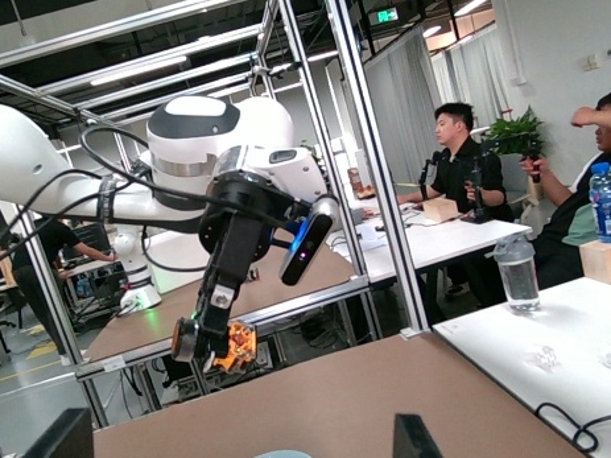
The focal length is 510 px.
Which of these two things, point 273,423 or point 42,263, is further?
point 42,263

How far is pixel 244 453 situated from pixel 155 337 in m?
1.070

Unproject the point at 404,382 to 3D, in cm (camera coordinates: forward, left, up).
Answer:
(113.8, -21.8, -34.0)

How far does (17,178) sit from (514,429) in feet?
2.791

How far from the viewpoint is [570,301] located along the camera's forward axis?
1.317 m

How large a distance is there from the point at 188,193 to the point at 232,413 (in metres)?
0.779

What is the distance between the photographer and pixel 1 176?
20.99 inches

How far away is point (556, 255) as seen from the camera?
2.118 metres

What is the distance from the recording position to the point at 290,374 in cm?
132.7

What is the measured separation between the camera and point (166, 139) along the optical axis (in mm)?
572

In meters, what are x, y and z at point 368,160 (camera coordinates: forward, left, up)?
(1.308, -0.159, 0.173)

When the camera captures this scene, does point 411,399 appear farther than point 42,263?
No

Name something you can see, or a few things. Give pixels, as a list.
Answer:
- water bottle [606, 202]

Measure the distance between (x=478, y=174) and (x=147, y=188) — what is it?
7.483ft

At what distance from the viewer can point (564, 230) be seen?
2194mm

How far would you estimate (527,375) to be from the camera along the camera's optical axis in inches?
40.77

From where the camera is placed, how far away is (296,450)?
98.1 cm

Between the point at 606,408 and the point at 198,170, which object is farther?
the point at 606,408
